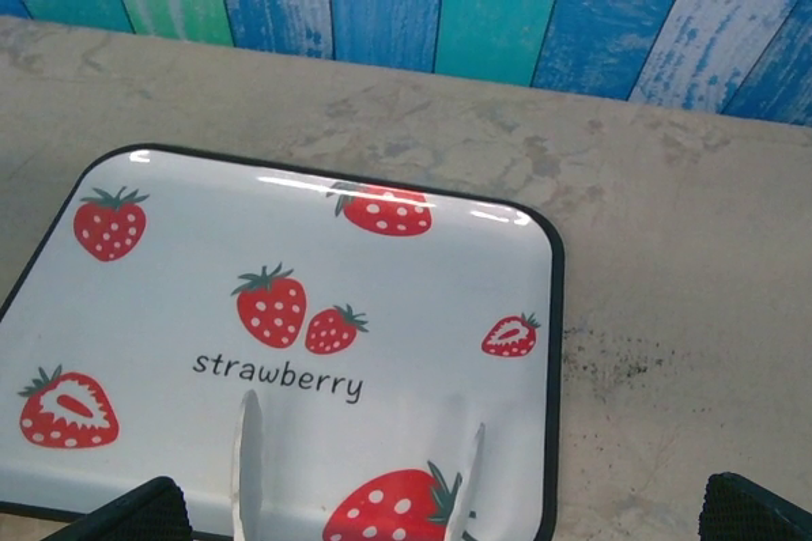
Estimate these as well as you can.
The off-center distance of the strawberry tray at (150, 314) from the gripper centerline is 0.195 m left.
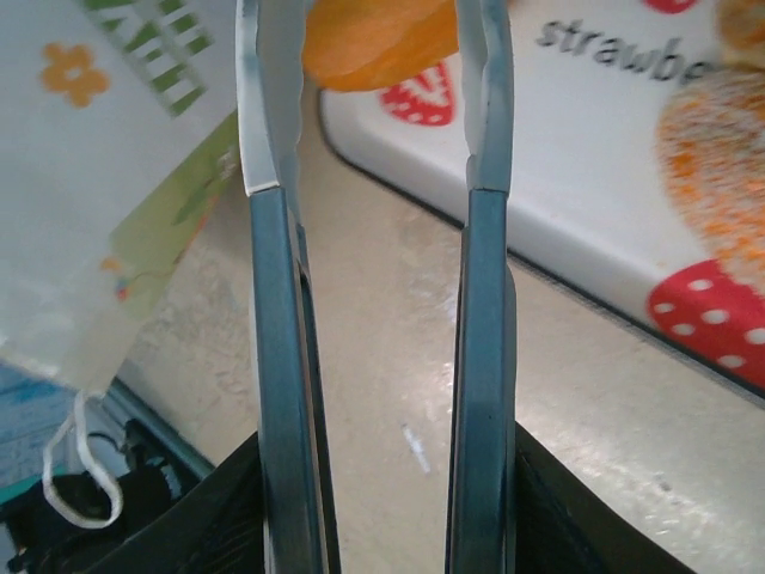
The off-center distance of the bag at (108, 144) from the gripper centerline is 0.129 m left.
